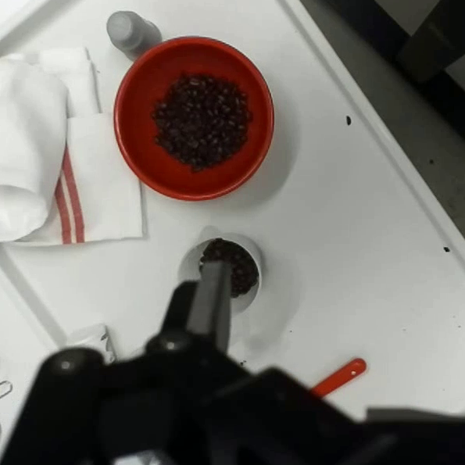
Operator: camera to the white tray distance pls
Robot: Approx. 0.619 m.
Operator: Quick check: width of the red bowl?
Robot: Approx. 0.165 m.
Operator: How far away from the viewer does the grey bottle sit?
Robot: Approx. 0.587 m.
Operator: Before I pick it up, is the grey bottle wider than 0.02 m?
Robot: Yes.
